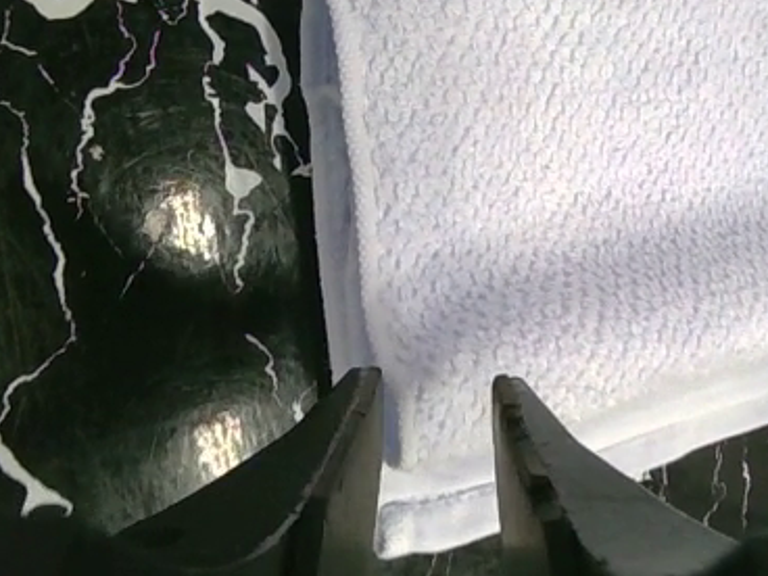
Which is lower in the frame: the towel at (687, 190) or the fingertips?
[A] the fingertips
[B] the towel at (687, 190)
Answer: [A]
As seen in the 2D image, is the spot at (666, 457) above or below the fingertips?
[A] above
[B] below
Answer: [B]
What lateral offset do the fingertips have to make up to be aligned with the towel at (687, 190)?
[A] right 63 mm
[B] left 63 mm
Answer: [A]
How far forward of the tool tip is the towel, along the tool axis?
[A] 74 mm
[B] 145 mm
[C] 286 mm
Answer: [A]
